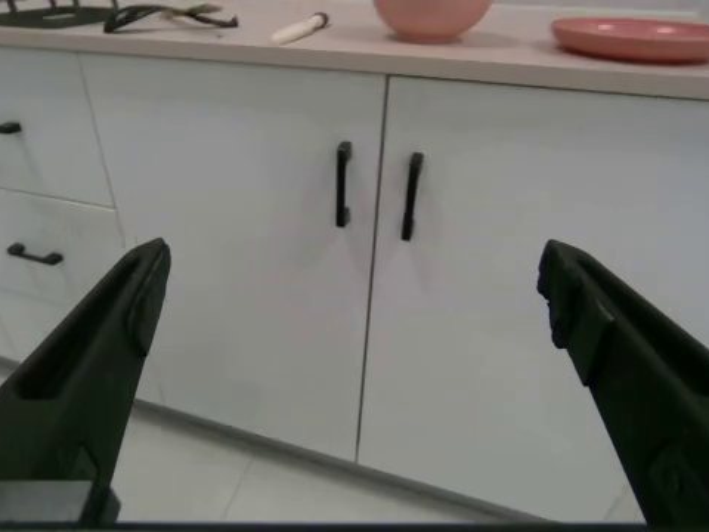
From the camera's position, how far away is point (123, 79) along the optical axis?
22.30 inches

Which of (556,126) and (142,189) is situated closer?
(556,126)

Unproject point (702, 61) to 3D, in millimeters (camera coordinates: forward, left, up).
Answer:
(466, -322, 190)

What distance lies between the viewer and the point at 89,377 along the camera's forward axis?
0.078 meters

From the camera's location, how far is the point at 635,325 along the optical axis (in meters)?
0.097

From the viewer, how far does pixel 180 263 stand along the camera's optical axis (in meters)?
0.703

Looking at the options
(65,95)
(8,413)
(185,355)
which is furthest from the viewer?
(185,355)

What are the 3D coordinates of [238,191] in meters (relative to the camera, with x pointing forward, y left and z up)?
(0.608, 0.149, 0.095)

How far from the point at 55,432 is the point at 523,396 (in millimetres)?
654

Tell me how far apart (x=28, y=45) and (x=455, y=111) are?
524 millimetres

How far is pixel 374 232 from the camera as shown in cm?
58.6

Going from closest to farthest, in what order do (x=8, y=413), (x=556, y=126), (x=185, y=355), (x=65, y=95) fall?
(x=8, y=413) → (x=556, y=126) → (x=65, y=95) → (x=185, y=355)

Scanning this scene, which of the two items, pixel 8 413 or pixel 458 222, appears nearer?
pixel 8 413

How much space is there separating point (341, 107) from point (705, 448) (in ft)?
1.600

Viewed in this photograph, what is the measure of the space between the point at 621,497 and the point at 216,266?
0.642 metres

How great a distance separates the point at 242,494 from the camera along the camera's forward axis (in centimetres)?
88.4

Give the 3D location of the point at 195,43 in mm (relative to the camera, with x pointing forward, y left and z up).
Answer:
(512, 173, 242)

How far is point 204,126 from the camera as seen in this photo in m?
0.571

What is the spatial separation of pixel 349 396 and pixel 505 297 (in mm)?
303

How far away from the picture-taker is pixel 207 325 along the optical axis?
0.759m

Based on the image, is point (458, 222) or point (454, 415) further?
point (454, 415)

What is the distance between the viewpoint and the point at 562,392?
2.056 ft

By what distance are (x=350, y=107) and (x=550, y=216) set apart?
23.7 centimetres
